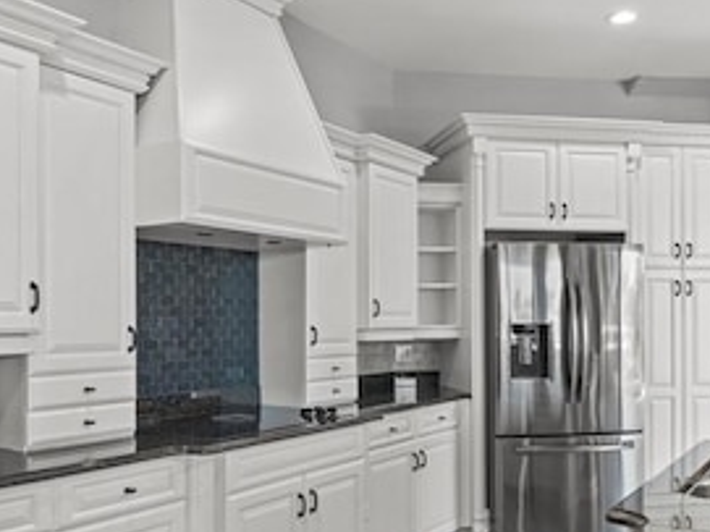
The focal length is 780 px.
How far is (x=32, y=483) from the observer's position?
2.06 meters

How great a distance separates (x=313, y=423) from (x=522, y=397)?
169cm

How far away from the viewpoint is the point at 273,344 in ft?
12.3

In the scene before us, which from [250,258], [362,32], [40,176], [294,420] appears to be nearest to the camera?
[40,176]

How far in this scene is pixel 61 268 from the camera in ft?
8.26

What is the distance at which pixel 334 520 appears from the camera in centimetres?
314

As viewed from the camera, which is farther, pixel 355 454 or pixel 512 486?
pixel 512 486

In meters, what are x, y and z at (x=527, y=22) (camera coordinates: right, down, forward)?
(0.93, -1.30, 4.42)

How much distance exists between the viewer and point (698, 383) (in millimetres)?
4701

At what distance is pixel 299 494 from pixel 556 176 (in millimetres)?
2590

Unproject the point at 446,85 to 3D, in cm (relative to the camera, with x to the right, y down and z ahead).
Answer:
(58, -115, 521)

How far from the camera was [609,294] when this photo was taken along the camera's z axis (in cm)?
444

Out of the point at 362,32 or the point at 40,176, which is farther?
the point at 362,32

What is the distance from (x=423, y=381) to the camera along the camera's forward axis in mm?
4747

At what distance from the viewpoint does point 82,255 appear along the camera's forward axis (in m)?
2.59

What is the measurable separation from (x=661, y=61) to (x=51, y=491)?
14.7ft

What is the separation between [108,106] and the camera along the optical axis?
108 inches

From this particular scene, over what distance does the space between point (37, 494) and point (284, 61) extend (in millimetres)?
2139

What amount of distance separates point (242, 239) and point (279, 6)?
106 cm

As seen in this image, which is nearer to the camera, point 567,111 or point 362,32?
point 362,32

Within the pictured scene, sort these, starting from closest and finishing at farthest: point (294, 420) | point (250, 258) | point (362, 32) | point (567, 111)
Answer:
point (294, 420), point (250, 258), point (362, 32), point (567, 111)

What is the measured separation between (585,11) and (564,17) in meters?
0.11

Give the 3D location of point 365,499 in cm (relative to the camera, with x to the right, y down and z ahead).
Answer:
(4, 105, 343)
